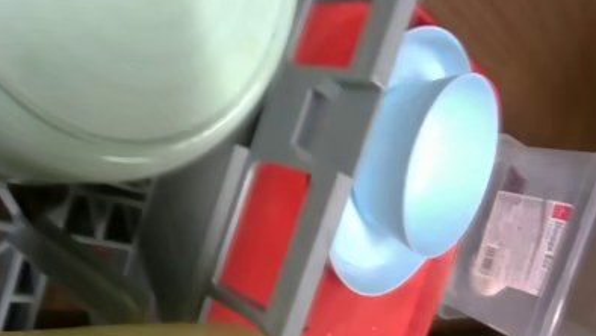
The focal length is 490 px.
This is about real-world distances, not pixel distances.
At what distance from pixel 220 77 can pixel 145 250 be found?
113 millimetres

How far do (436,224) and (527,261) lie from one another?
120 mm

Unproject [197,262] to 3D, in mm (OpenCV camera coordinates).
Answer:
(-38, 36, 183)

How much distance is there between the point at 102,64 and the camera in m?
0.10

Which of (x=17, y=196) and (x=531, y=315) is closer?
(x=17, y=196)

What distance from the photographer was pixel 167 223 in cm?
19.9

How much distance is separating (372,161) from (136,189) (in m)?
0.16

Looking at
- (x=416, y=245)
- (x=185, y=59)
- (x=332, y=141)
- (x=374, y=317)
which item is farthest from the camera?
(x=374, y=317)

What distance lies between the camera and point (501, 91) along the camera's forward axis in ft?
1.63

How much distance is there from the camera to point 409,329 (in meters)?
0.46

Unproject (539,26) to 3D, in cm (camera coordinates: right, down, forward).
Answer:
(23.6, -13.8, 52.7)

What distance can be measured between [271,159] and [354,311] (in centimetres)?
24.0

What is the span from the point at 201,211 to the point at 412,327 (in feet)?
1.09

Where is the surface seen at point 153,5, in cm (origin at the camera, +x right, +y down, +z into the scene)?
(-3.1, -3.5, 10.5)

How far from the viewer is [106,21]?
9.8 cm

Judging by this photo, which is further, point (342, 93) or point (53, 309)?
point (53, 309)

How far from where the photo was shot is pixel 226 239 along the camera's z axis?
0.18 metres

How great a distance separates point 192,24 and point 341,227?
0.788 feet

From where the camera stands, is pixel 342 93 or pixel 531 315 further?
pixel 531 315

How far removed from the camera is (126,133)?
0.347 feet

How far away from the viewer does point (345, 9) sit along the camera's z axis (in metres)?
0.30

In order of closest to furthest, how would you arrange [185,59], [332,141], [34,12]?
1. [34,12]
2. [185,59]
3. [332,141]

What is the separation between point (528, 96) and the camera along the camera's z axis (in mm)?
552
